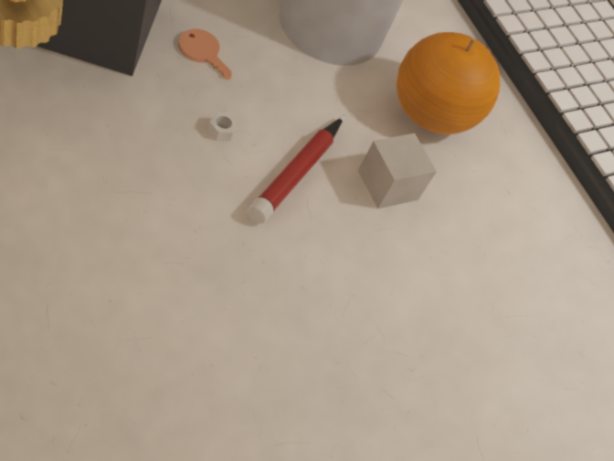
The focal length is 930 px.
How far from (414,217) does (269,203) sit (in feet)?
0.329

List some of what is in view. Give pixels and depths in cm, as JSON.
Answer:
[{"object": "marker", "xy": [293, 173], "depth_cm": 56.9}, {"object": "block", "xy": [396, 170], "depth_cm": 56.9}, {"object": "key", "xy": [203, 49], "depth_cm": 61.8}]

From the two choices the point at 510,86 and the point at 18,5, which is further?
the point at 510,86

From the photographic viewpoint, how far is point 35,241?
19.98 inches

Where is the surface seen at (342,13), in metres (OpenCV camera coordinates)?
(0.023, -0.143, 0.611)

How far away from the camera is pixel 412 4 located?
709 mm

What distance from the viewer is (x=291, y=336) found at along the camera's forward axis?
0.520m

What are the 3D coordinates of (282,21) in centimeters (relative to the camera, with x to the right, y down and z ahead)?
(-1.7, -14.7, 65.3)

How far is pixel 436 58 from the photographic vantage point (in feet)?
1.950

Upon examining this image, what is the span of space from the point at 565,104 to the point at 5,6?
1.280 feet

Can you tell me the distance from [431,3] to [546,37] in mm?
90

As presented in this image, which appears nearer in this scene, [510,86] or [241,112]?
[241,112]

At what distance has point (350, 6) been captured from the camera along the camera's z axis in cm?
60.6

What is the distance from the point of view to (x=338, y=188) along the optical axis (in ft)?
1.930

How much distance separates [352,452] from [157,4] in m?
0.319

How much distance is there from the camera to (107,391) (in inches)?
18.59

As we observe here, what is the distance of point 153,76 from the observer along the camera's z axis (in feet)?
1.960
